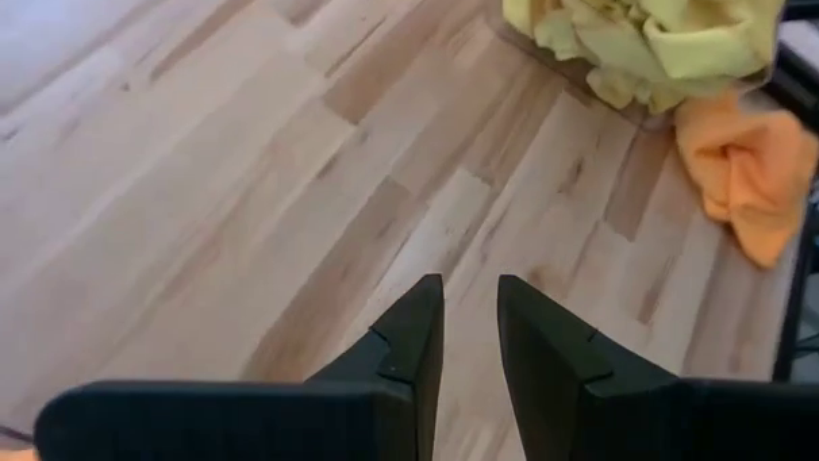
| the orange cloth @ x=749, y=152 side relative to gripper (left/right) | right |
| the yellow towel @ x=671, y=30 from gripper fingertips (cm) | 36.8 |
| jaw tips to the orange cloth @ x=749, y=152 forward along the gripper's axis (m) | 0.331 |
